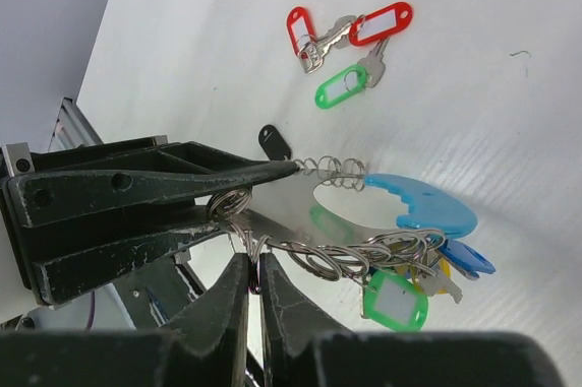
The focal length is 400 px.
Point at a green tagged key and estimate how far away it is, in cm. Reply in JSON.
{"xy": [348, 83], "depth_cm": 30.7}
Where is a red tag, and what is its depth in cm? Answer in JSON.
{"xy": [389, 20], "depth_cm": 28.6}
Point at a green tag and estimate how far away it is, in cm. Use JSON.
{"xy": [394, 304], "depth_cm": 15.3}
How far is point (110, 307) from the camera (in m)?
0.560
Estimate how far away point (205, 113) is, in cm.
43.6
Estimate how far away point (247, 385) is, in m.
0.090
